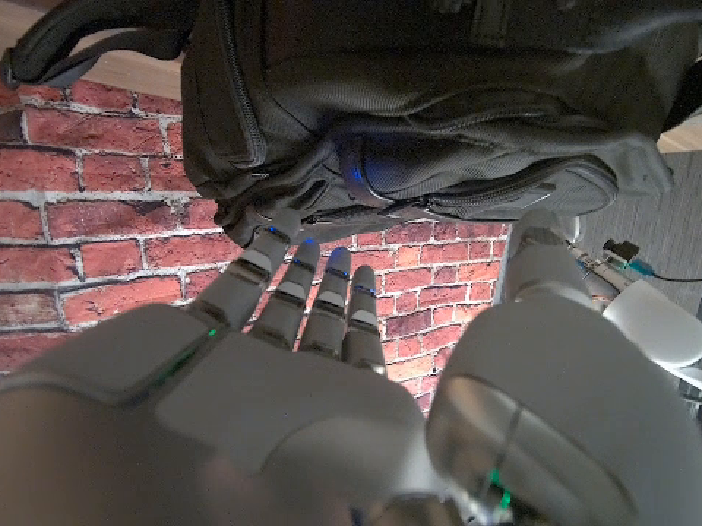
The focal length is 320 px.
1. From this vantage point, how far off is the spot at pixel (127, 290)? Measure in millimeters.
633 millimeters
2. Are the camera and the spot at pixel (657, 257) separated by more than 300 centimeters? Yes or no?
No
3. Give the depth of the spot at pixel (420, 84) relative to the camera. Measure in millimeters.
143 millimeters
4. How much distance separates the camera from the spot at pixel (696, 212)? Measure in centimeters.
144.9 centimeters
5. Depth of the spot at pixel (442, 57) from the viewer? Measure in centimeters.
13.8 centimeters
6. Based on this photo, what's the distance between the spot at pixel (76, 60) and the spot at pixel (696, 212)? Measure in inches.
85.8 inches
